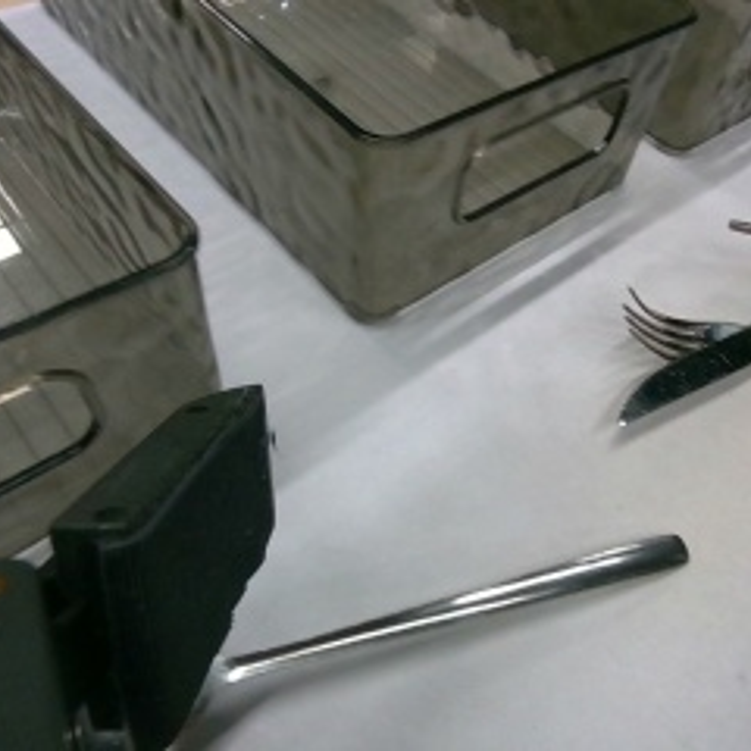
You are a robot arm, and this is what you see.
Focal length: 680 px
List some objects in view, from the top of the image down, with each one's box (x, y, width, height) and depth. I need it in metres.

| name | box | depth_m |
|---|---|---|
| clear gray plastic bin | [44, 0, 651, 319] | 0.179 |
| thin metal utensil | [213, 535, 475, 150] | 0.200 |

